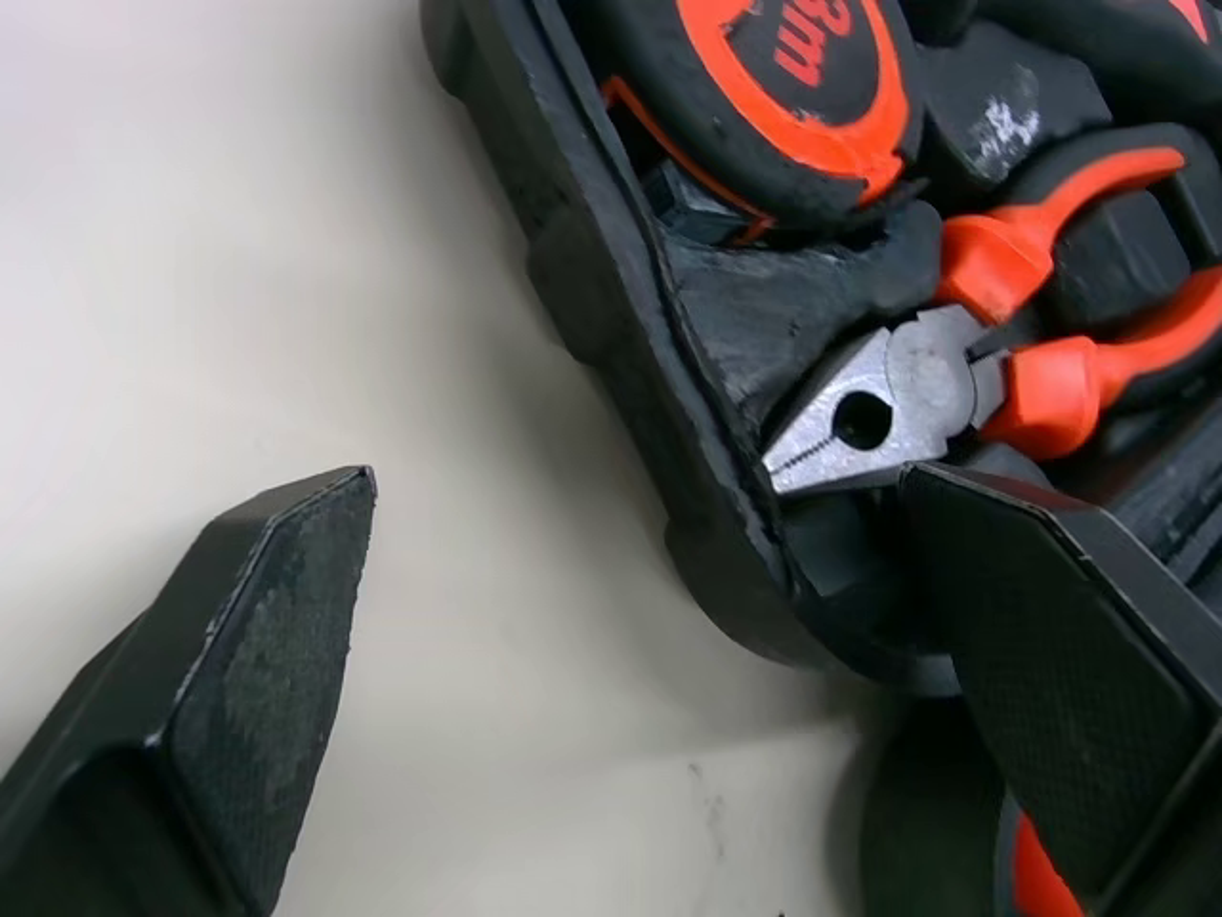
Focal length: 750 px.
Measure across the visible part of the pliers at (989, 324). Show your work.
Real size ≈ 3.8 cm
Endpoints: (943, 251), (1070, 451)
Size in the image = sqrt((1070 - 943)^2 + (451 - 251)^2) = 237 px
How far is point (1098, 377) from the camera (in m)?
0.123
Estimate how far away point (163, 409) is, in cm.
9.2
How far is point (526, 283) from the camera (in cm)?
11.2
